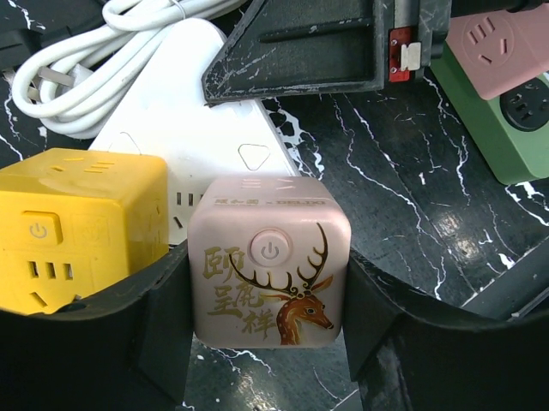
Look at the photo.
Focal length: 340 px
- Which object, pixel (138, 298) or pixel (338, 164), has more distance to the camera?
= pixel (338, 164)
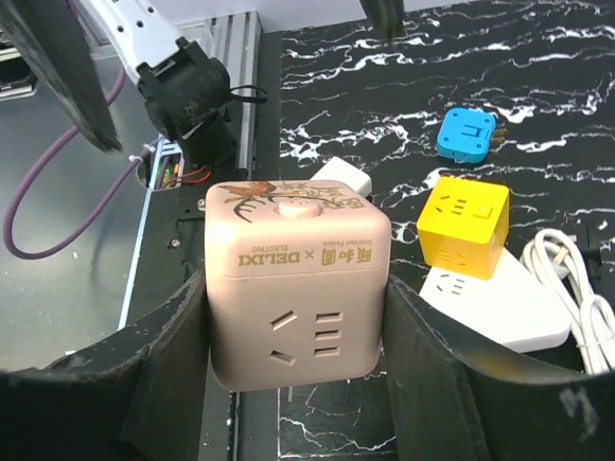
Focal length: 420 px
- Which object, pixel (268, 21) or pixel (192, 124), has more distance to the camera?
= pixel (268, 21)
